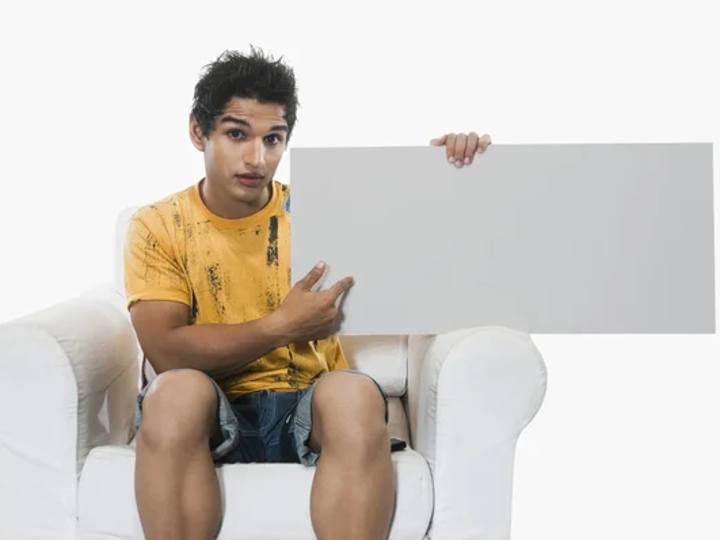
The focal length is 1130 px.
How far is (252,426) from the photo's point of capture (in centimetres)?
232

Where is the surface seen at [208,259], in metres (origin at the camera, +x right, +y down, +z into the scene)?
(-0.32, -0.02, 2.37)

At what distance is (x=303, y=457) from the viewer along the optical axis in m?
2.20

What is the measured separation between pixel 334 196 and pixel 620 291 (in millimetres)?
608

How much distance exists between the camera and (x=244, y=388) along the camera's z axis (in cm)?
236

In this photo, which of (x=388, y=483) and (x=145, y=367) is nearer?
(x=388, y=483)

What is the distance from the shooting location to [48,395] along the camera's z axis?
2236 mm

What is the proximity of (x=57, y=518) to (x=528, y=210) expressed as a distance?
44.3 inches

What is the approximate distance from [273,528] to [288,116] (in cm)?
85

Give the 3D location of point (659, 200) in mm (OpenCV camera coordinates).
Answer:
(605, -141, 2280)

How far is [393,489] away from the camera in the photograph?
85.5 inches

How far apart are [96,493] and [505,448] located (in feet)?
2.66

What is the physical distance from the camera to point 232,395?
2355 millimetres

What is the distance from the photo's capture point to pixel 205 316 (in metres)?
2.37

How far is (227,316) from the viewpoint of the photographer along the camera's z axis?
237 centimetres

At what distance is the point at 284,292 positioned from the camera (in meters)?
2.41

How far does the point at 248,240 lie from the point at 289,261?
3.9 inches

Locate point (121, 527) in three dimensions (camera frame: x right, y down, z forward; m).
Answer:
(-0.47, 0.50, 2.20)

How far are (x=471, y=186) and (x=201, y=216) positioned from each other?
22.8 inches

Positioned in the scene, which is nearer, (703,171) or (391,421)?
(703,171)
